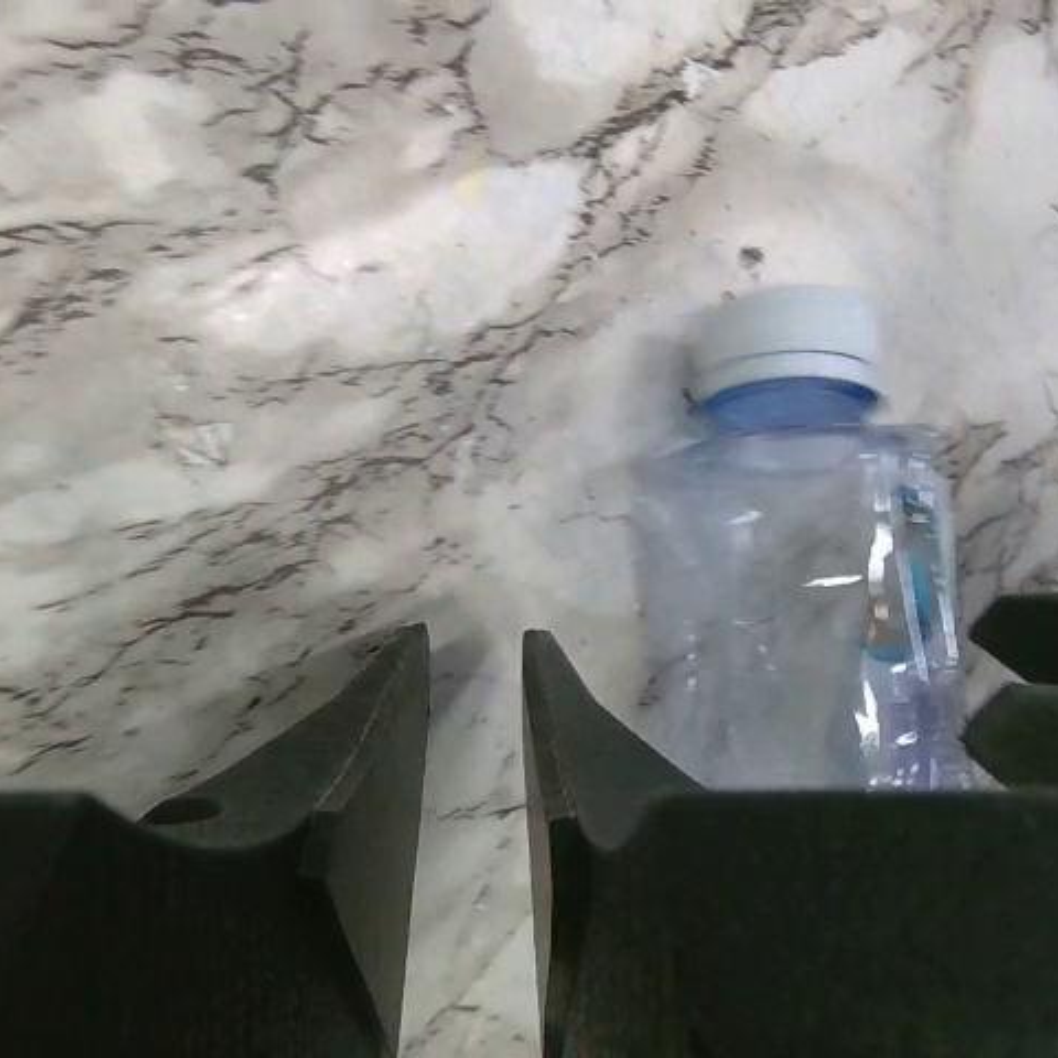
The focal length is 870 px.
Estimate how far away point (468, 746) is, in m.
0.161
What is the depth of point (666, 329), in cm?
17.6
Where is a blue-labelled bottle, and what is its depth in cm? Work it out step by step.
Pixel: (794, 530)
Opposite edges: (641, 548), (951, 534)
Span in pixels = √((951 - 641)² + (548 - 534)²) = 310 px
True span ≈ 5.7 cm
Depth = focal length × true span / span in pixels = 870 × 5.7 / 310 = 16.0 cm
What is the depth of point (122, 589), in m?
0.130
